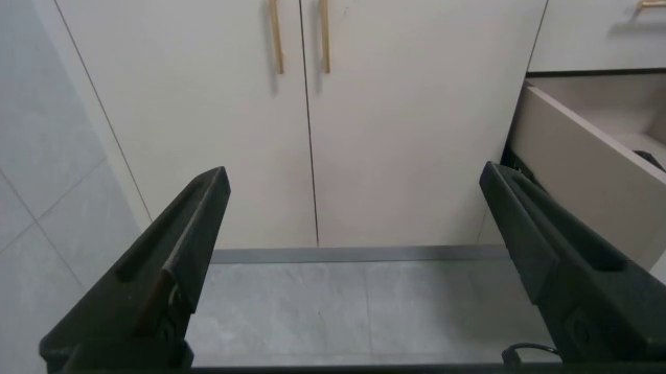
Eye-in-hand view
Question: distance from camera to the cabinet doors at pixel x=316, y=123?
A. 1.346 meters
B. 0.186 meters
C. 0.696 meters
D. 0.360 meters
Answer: C

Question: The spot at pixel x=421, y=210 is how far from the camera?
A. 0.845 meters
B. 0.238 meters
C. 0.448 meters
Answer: A

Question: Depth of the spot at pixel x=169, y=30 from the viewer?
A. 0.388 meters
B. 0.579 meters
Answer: B

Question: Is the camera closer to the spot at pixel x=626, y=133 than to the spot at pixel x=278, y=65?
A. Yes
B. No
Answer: B

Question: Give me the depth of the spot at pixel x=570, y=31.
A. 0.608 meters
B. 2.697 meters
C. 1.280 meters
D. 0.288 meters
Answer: A

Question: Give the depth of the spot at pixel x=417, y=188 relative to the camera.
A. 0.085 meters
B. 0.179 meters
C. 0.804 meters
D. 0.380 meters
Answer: C

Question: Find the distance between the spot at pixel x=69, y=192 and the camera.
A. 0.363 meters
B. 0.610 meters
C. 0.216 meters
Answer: B

